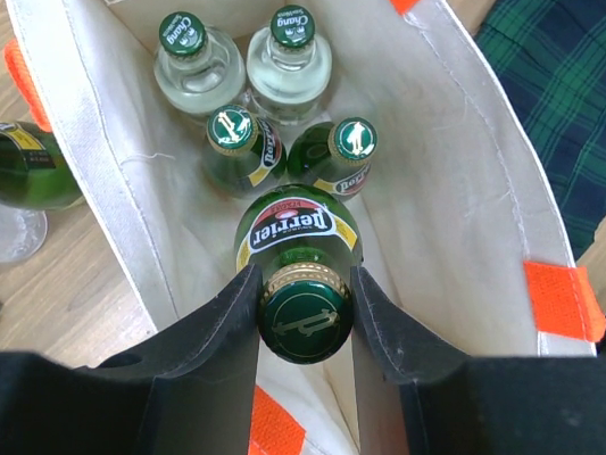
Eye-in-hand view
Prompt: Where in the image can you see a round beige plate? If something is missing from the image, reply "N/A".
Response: N/A

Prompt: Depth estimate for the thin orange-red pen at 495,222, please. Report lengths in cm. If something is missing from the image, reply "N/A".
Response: N/A

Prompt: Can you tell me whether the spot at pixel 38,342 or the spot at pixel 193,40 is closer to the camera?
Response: spot at pixel 193,40

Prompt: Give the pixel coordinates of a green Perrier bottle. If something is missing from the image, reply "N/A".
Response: 298,238

